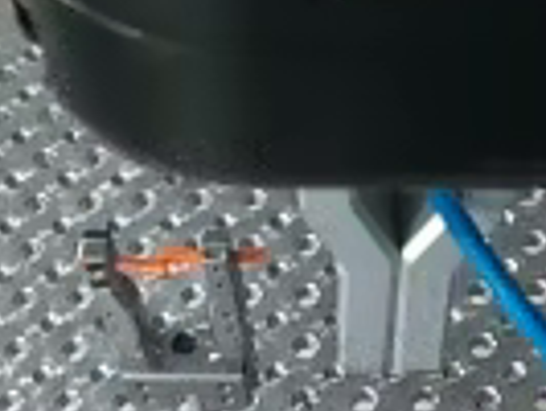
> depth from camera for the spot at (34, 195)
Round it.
The distance between the lens and the spot at (34, 195) is 0.46 m.
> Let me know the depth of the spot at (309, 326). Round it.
The camera is separated from the spot at (309, 326) by 0.42 m.
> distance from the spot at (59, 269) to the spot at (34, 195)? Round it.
The spot at (59, 269) and the spot at (34, 195) are 0.03 m apart.
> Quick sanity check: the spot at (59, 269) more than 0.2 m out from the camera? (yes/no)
yes
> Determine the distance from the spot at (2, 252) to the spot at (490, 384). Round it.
In the real scene, the spot at (2, 252) and the spot at (490, 384) are separated by 0.18 m, point to point.
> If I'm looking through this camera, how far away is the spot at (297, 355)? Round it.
The distance between the lens and the spot at (297, 355) is 0.42 m.
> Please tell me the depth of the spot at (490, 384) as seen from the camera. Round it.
In this image, the depth of the spot at (490, 384) is roughly 0.41 m.
